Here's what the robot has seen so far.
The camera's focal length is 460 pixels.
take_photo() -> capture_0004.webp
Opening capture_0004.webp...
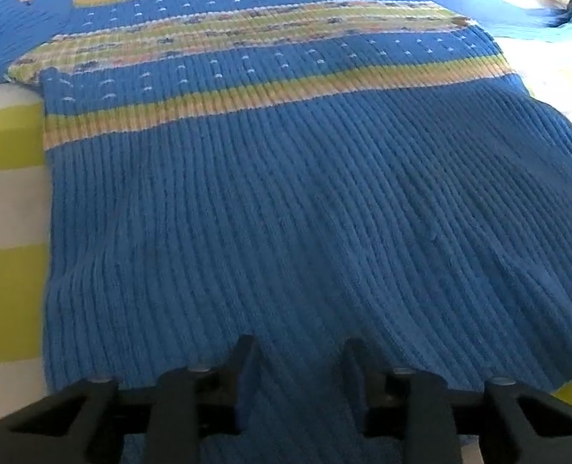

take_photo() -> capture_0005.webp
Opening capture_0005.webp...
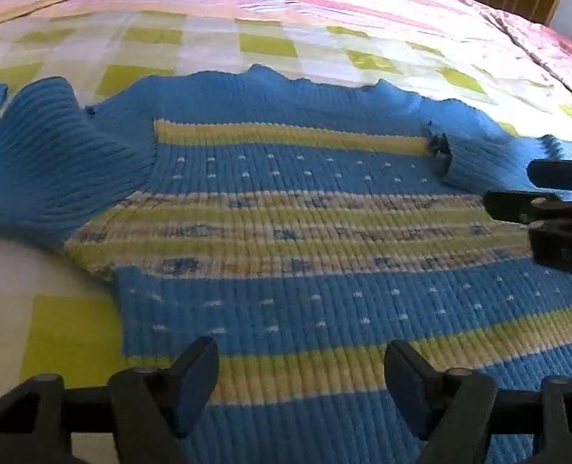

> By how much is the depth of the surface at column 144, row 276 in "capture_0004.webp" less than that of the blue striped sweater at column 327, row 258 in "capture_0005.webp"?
5.5 cm
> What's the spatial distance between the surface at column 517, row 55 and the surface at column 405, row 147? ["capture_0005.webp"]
61.1 cm
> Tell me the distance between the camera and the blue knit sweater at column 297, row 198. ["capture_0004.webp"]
21.0 cm
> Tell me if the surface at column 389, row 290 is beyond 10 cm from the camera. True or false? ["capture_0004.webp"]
True
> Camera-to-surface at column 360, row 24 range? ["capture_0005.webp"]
58.5 cm
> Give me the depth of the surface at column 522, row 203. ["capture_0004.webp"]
22.2 cm
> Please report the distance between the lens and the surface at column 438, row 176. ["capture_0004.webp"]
22.3 cm
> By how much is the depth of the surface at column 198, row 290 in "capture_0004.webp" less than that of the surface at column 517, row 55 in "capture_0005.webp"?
56.4 cm
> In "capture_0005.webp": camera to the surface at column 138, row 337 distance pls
16.6 cm
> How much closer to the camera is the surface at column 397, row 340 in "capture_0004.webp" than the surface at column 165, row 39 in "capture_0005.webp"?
23.7 cm
